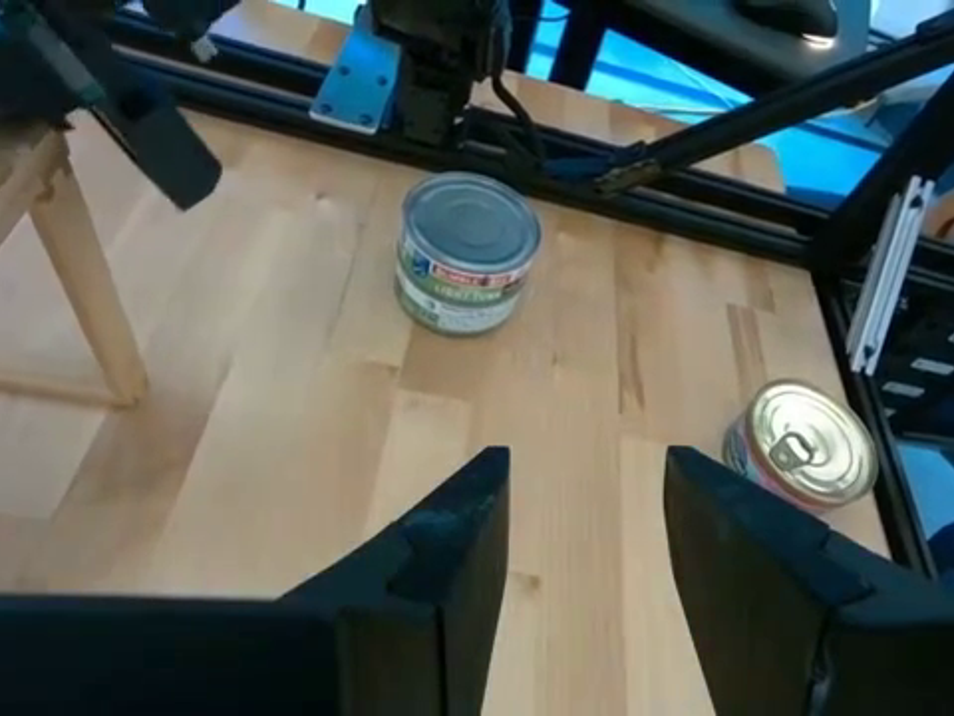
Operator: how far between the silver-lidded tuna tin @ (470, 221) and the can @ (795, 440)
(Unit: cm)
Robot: That's roughly 23.1cm.
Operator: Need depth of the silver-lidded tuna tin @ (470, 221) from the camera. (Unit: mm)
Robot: I'd estimate 379mm.
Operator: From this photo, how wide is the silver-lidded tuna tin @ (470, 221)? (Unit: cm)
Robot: It's about 7.5cm across.
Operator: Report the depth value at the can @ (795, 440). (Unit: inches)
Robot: Close to 14.9in.
